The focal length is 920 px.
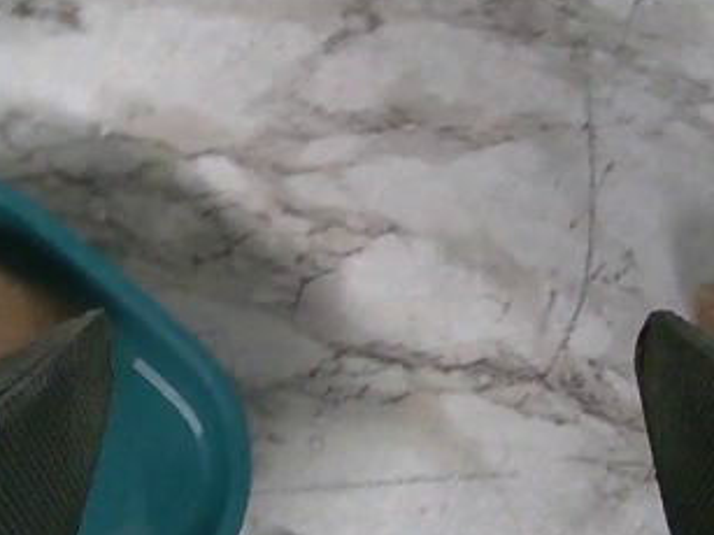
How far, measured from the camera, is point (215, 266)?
1.160ft

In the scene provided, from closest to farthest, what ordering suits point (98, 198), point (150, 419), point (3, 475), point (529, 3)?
point (3, 475), point (150, 419), point (98, 198), point (529, 3)

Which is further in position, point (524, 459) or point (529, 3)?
point (529, 3)

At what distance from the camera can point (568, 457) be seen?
13.53 inches

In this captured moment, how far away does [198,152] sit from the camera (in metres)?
0.364

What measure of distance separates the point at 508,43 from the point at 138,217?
168mm

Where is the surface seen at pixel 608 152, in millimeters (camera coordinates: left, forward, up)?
(-104, 372, 48)

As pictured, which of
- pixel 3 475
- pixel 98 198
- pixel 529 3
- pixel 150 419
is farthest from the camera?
pixel 529 3

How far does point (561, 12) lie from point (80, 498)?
0.317m

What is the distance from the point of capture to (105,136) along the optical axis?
36.3 centimetres

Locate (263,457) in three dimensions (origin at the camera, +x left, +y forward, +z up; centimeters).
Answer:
(3.4, 33.7, -6.9)

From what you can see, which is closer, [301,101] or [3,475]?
[3,475]

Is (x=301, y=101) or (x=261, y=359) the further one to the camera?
(x=301, y=101)

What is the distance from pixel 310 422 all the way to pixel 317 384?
0.014m

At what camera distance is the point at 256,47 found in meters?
0.376

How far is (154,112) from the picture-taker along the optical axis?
367mm

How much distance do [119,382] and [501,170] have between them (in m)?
0.168

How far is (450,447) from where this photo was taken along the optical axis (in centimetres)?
34.2

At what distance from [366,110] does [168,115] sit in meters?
0.079

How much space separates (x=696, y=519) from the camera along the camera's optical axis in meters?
0.121

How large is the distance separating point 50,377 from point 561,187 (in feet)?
0.915

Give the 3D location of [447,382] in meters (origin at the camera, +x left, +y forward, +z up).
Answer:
(-0.035, 0.348, -0.043)

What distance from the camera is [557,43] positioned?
382 millimetres
